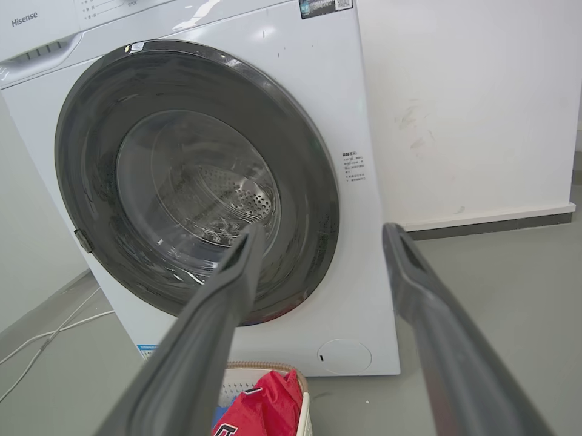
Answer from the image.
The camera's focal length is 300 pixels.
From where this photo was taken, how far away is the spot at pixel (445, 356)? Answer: From the viewpoint of this photo, the spot at pixel (445, 356) is 2.5 inches away.
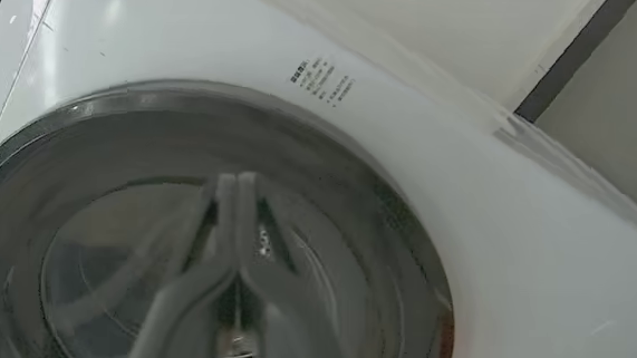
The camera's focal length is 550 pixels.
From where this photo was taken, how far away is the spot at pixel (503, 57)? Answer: From the viewpoint of this photo, the spot at pixel (503, 57) is 42.6 inches away.
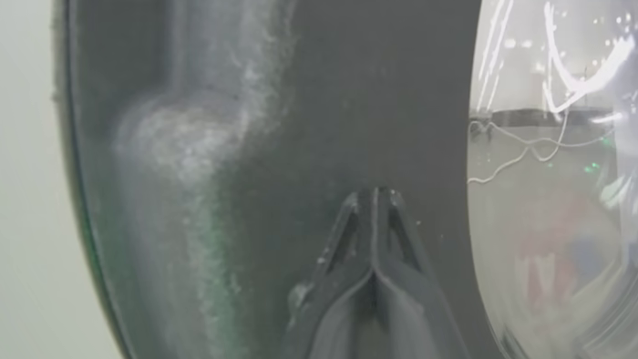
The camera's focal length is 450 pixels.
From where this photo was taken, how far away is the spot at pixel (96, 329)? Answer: From the viewpoint of this photo, the spot at pixel (96, 329) is 28.0 inches away.
